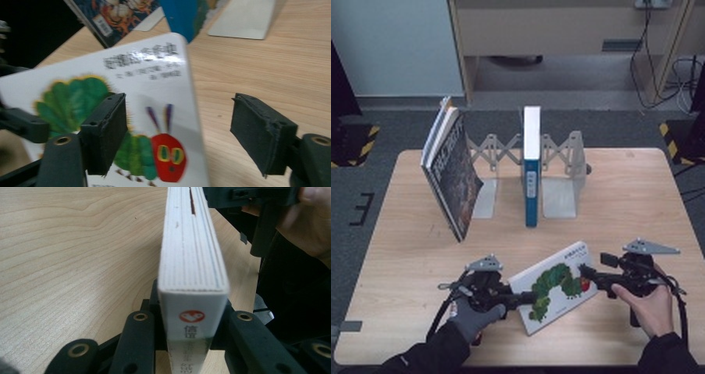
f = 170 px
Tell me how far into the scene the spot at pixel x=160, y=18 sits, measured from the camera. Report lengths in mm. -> 364 mm
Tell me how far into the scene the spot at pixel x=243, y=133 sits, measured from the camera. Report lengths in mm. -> 85 mm
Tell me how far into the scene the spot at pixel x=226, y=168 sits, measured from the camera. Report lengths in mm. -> 143 mm
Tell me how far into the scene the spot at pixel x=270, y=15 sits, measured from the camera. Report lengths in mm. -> 238 mm
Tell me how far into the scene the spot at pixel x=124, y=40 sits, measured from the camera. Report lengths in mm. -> 368 mm
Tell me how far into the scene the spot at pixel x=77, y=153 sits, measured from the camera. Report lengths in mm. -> 57 mm
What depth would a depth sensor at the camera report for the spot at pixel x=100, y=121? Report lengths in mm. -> 67 mm
